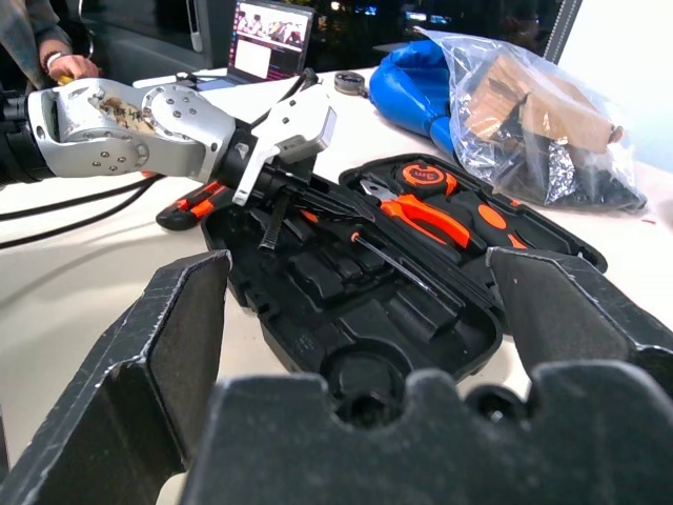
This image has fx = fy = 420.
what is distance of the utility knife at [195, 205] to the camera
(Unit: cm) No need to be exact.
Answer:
40
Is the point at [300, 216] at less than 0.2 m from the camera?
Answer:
No.
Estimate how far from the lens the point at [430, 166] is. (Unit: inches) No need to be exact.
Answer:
19
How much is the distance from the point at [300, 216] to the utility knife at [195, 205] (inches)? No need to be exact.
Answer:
4
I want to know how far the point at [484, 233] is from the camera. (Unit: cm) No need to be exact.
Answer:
39
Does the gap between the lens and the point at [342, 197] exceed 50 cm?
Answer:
No.
